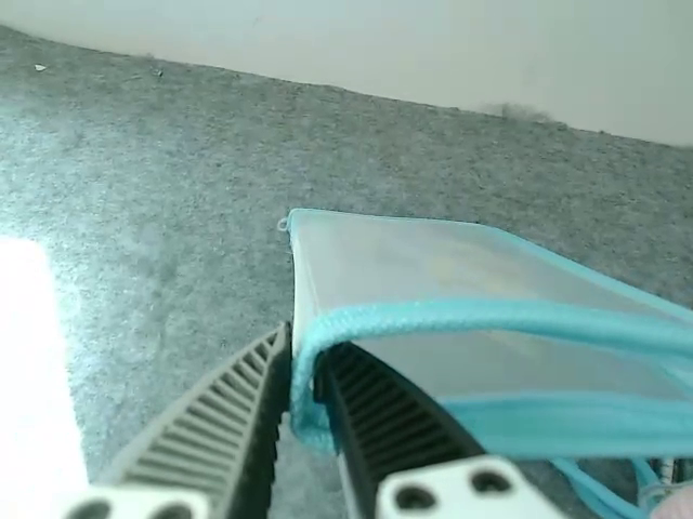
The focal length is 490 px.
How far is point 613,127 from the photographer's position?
0.41m

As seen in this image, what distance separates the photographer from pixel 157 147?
1.189 ft

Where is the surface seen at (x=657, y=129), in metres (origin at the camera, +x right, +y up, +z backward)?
(0.257, 0.108, -0.402)

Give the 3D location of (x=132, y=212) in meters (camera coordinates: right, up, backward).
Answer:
(-0.137, 0.032, -0.318)

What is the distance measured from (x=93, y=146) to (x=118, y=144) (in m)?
0.02

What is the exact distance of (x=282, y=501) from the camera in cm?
21.2

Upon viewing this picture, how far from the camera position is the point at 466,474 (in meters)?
0.07

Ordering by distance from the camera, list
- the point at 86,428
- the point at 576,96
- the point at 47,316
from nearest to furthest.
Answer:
the point at 86,428 → the point at 47,316 → the point at 576,96

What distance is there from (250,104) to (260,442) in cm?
36.4

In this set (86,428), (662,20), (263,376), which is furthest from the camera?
(662,20)

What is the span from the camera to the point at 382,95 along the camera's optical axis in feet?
1.42

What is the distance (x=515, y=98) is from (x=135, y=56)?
33.7 cm

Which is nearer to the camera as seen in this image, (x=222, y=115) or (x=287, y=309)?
(x=287, y=309)

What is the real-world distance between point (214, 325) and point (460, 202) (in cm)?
18.9

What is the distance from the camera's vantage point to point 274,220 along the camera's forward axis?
0.32m

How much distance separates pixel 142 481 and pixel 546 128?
42.1 cm

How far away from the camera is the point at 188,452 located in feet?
0.28

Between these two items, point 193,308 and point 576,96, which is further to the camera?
point 576,96

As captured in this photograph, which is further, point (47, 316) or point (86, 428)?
point (47, 316)

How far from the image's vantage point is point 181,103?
40.2 centimetres

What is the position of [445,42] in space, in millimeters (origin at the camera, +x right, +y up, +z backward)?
(80, 174, -390)

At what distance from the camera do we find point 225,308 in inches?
10.79

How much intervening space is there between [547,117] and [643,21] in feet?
0.31
